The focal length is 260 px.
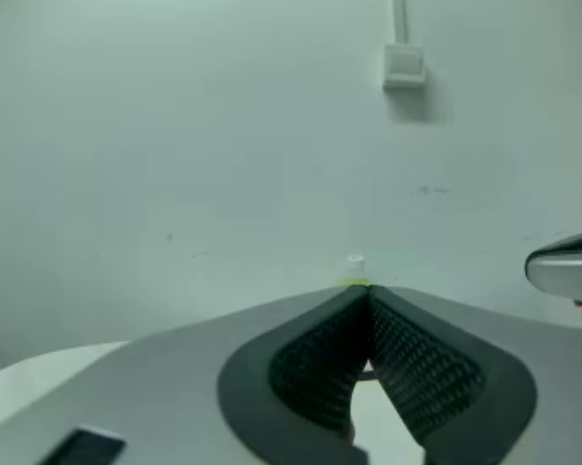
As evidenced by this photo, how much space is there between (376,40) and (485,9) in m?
0.327

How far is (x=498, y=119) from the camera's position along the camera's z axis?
43.3 cm

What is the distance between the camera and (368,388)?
16.91 inches

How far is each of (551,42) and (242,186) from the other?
0.917 meters

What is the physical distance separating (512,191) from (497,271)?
20.6 cm

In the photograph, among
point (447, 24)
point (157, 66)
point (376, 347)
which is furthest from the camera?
point (157, 66)

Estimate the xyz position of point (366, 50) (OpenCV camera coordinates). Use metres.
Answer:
(0.149, -0.396, 0.458)

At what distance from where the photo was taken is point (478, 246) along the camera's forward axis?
0.512 m

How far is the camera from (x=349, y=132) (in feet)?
1.667

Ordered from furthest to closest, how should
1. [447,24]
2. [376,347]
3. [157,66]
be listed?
[157,66], [447,24], [376,347]

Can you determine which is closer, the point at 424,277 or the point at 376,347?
the point at 376,347

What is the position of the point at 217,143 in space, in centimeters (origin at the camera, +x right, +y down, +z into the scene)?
(-17.0, -18.9, 56.6)

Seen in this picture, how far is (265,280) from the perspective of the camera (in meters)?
0.614

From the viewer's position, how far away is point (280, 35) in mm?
485

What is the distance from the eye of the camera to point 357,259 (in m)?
0.474

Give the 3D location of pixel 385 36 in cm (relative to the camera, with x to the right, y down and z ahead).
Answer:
(19.1, -43.3, 44.1)

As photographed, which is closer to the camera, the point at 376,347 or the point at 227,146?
the point at 376,347

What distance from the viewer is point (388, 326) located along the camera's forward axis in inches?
3.82

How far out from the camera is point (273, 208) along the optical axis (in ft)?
1.883

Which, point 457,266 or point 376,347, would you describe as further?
point 457,266

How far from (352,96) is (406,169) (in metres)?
0.198

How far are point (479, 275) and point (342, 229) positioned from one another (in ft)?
1.162

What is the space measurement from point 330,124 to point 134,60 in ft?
1.782
